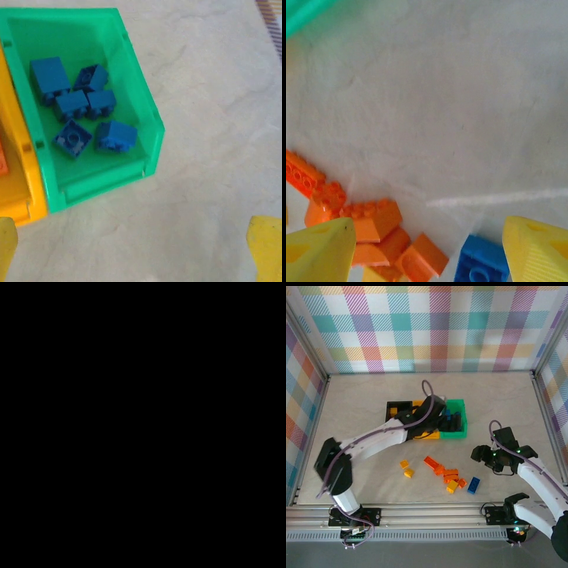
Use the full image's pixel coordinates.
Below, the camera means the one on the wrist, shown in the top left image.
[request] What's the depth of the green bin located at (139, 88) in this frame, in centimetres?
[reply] 23.1 centimetres
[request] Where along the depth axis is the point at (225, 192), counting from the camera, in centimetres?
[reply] 34.4 centimetres
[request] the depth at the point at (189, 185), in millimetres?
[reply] 320 millimetres
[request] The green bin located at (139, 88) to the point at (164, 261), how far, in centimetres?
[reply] 20.6 centimetres
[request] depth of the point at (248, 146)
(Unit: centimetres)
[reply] 38.9 centimetres
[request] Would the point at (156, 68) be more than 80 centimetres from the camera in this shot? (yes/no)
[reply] no
